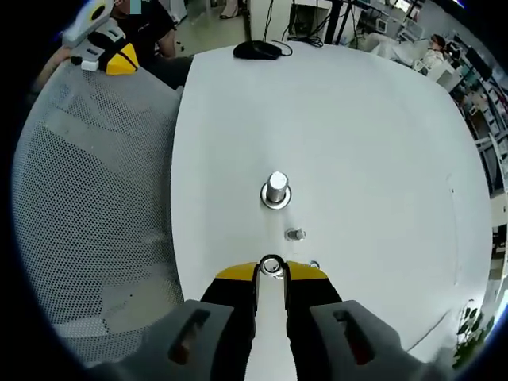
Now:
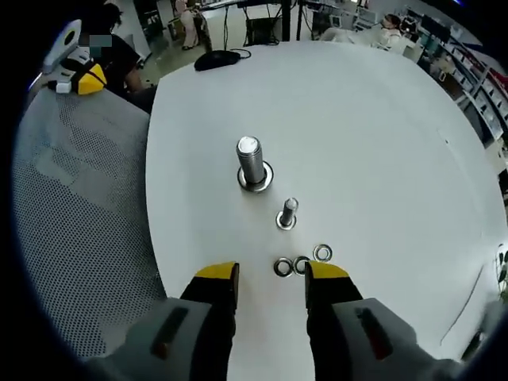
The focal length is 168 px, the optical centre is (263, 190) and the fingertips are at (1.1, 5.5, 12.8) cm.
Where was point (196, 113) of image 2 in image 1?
[229, 110]
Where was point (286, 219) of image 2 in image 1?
[294, 238]
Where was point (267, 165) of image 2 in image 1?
[288, 189]
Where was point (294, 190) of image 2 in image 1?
[304, 208]
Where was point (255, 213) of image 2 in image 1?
[268, 226]
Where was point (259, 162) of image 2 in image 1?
[283, 191]
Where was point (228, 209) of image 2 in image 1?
[246, 216]
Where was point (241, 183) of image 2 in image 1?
[262, 198]
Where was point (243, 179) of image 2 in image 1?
[264, 195]
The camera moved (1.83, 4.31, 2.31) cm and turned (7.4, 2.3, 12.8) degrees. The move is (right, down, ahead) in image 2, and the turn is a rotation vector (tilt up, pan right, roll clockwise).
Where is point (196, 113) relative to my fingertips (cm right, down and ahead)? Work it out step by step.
Same point in image 1: (229, 110)
Lens distortion: too large to triangulate
Depth by eye ≈ 24.0 cm
Right of the camera ≈ -11.1 cm
Down from the camera ≈ -12.6 cm
From the fingertips = (right, down, depth) - fingertips = (-11.1, -12.6, 24.0) - (1.1, 5.5, 12.8) = (-12.2, -18.1, 11.2) cm
Would the fingertips close on that exact spot? no
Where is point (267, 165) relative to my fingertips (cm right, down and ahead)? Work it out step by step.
Same point in image 1: (288, 189)
Lens distortion: small
Without the rotation = (288, 189) rotated by (-7.4, -2.3, -12.8) degrees = (283, 206)
Parallax in y = 206 - 165 = 41 px
Pixels from centre = 206 - 190 = 16 px
Depth = (focal length * move down - pixels from centre * move ahead) / parallax = (168 * 4.31 - 16 * 2.31) / 41 = (724.08 - 36.96) / 41 = 687.12 / 41 = 16.8 cm
Right of the camera = (x - centre x) * depth / focal length = (267 - 263) * 16.8 / 168 = 0.4 cm
Down from the camera = (y - centre y) * depth / focal length = (165 - 190) * 16.8 / 168 = -2.5 cm
From the fingertips = (right, down, depth) - fingertips = (0.4, -2.5, 16.8) - (1.1, 5.5, 12.8) = (-0.7, -8.0, 4.0) cm
Would the fingertips close on that exact spot? no
